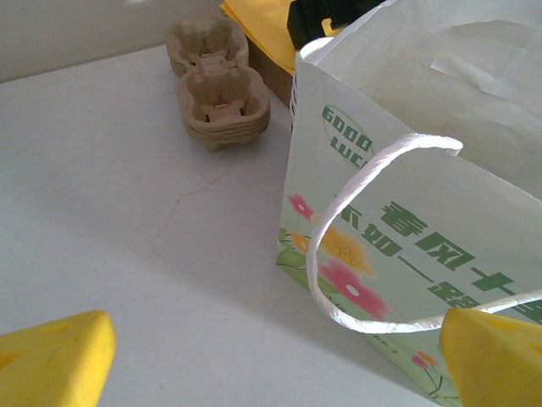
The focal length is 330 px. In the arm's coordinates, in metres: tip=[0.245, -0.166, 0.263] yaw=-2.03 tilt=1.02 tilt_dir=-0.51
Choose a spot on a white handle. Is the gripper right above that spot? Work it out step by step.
White handle: pixel (412, 142)
Where the gripper would land: (257, 387)
Error right in the picture ≈ 0.038 m
Error up in the picture ≈ 0.045 m
Picture right, in the arm's axes = (cos(yaw), sin(yaw)) = (cos(-2.03), sin(-2.03)) = (-0.443, -0.896)
Picture up, in the arm's axes = (-sin(yaw), cos(yaw)) = (0.896, -0.443)
Move = error right · picture right + error up · picture up = 0.038 · (-0.443, -0.896) + 0.045 · (0.896, -0.443) = (0.023, -0.054) m
Goal = tip + move = (0.245, -0.166) + (0.023, -0.054) = (0.268, -0.220) m
Length of the move = √(0.023² + (-0.054)²) = 0.059 m
Lined up (within 0.02 m)? 0.059 ≥ 0.02, so no
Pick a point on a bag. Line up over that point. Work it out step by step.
Bag: pixel (441, 235)
Where the gripper would land: (257, 387)
Error right in the picture ≈ 0.076 m
Error up in the picture ≈ 0.045 m
Picture right, in the arm's axes = (cos(yaw), sin(yaw)) = (cos(-2.03), sin(-2.03)) = (-0.443, -0.896)
Picture up, in the arm's axes = (-sin(yaw), cos(yaw)) = (0.896, -0.443)
Move = error right · picture right + error up · picture up = 0.076 · (-0.443, -0.896) + 0.045 · (0.896, -0.443) = (0.007, -0.088) m
Goal = tip + move = (0.245, -0.166) + (0.007, -0.088) = (0.252, -0.254) m
Length of the move = √(0.007² + (-0.088)²) = 0.088 m
Lined up before the move (within 0.02 m)? 0.088 ≥ 0.02, so no
